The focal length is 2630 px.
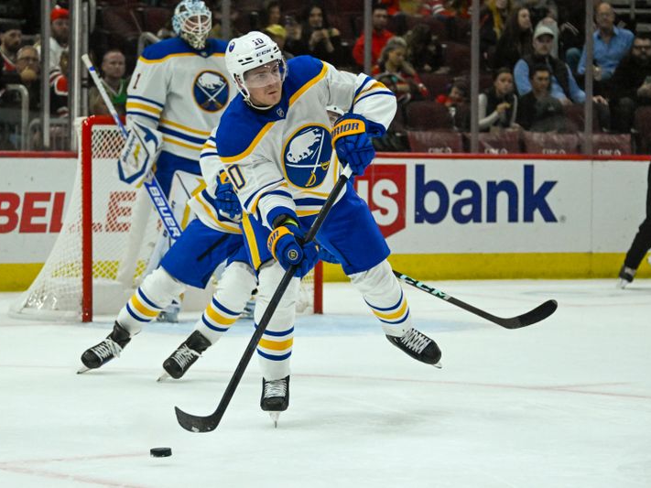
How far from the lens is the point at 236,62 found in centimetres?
699

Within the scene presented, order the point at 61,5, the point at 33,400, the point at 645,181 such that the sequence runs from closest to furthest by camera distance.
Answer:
the point at 33,400
the point at 61,5
the point at 645,181

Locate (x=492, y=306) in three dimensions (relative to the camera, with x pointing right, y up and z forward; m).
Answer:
(0.85, -0.32, 13.38)

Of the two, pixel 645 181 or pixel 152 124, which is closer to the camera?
pixel 152 124

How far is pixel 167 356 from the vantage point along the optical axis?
31.7 ft

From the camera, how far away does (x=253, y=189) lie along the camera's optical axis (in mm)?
7071

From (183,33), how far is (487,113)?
5224 mm

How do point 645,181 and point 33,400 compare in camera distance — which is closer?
point 33,400

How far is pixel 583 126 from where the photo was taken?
16.9 m

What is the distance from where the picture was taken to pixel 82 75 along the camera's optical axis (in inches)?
570

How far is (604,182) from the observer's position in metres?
16.8

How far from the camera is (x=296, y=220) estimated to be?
697 cm

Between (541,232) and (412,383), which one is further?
(541,232)

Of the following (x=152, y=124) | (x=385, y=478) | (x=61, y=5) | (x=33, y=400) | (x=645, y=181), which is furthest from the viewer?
(x=645, y=181)

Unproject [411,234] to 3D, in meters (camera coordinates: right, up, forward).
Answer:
(0.53, 0.06, 16.11)

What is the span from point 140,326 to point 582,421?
2.16 m

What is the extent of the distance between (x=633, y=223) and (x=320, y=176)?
31.7 feet

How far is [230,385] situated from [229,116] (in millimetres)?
930

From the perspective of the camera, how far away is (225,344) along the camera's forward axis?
1033cm

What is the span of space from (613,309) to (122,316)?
5.03 m

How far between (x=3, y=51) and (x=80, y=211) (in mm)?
2794

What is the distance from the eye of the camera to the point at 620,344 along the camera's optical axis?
10.4m

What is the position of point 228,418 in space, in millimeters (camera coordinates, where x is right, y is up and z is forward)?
(-260, -468, 7033)
